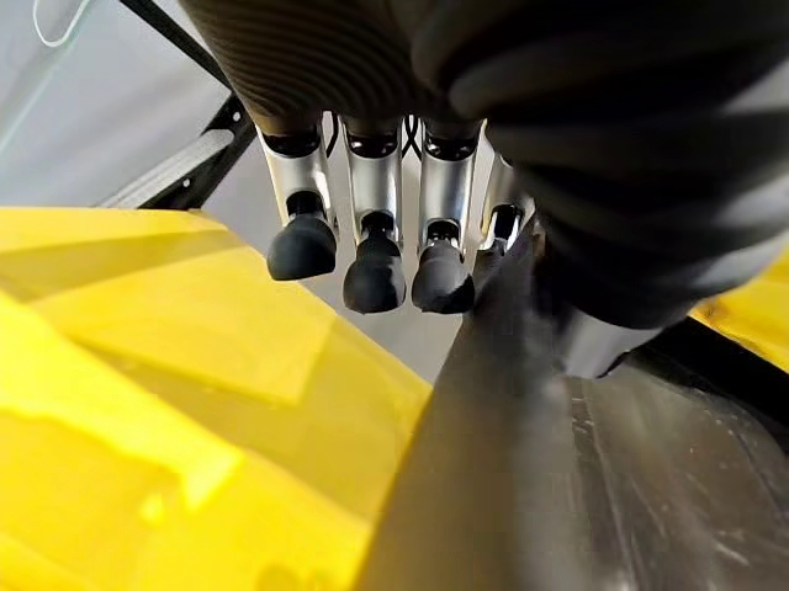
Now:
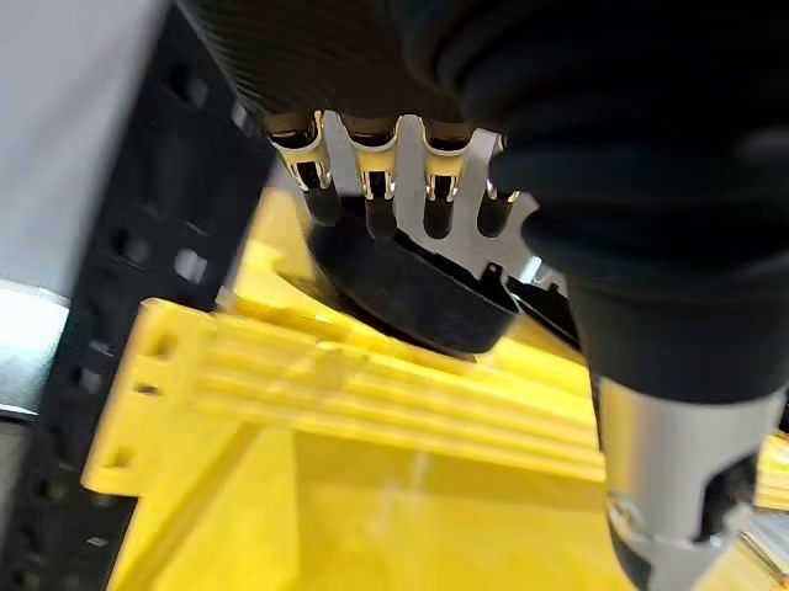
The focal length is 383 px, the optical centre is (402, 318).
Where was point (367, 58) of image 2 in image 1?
on the gripper
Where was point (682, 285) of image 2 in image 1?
on the gripper
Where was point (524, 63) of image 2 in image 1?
on the gripper
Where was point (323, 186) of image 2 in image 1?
moved
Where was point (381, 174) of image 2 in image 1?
moved
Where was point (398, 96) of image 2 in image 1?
on the gripper
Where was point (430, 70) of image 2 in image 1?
on the gripper
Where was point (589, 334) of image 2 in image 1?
on the gripper
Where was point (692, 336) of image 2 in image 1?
on the gripper
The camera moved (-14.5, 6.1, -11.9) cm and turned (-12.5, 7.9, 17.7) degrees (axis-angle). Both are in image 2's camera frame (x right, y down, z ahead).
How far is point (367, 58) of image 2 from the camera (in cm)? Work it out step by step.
In image 1: it moves with the camera, so can't triangulate
Depth ≈ 7.5 cm
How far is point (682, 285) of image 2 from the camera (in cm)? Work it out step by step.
In image 1: it moves with the camera, so can't triangulate
Depth ≈ 4.9 cm
